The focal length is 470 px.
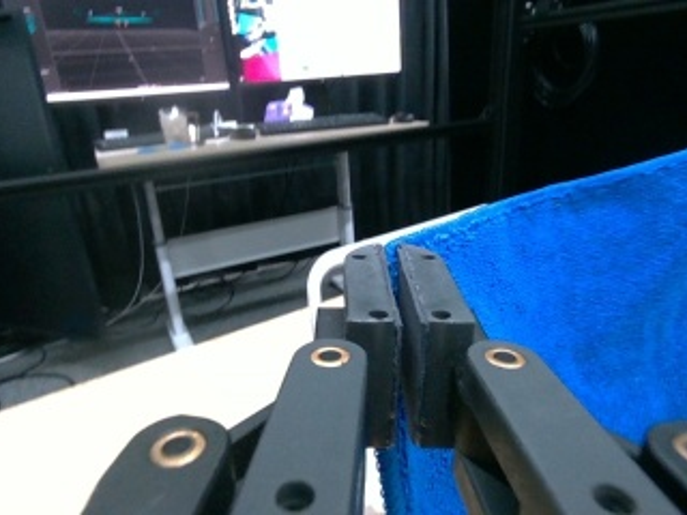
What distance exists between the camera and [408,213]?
8.813 feet

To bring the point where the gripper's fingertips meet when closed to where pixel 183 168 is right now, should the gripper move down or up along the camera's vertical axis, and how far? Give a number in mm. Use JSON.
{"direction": "up", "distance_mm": 213}

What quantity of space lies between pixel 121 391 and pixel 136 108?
1.455 metres

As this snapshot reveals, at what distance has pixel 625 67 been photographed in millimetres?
1249

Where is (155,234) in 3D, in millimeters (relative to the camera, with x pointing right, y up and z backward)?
(-638, 77, -1583)

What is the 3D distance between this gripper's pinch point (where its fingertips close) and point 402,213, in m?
2.584

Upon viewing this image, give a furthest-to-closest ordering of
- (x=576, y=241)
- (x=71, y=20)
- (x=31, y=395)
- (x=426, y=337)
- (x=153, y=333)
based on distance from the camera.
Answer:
(x=153, y=333)
(x=31, y=395)
(x=71, y=20)
(x=576, y=241)
(x=426, y=337)

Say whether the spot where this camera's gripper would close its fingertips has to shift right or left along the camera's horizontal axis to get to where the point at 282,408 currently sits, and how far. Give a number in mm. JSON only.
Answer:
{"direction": "left", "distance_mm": 17}

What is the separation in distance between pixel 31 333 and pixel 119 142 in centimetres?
87.5

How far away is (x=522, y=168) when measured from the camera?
1.581 metres

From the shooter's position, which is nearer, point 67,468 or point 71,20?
point 67,468

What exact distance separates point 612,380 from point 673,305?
1.53 inches

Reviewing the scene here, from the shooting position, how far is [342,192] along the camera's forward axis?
1911 millimetres

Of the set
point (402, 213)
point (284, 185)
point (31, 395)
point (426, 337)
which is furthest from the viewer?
point (402, 213)

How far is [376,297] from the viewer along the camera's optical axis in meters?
0.087

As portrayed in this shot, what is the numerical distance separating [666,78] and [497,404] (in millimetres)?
1443

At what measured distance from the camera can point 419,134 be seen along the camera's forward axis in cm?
138.1

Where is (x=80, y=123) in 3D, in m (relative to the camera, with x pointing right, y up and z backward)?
(-0.988, 0.504, -1.743)

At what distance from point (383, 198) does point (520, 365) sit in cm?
253.2

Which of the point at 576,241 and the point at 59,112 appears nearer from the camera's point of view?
the point at 576,241

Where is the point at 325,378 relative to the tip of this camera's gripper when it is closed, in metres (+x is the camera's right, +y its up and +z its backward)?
(-0.012, -0.009, 0.048)

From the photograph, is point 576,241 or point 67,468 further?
point 67,468

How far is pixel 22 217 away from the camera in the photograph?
1.445 meters

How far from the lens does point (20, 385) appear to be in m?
1.539

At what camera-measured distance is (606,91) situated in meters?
1.313

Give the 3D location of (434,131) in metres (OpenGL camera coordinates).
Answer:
(0.274, 0.377, -1.397)

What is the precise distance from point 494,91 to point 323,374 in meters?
1.560
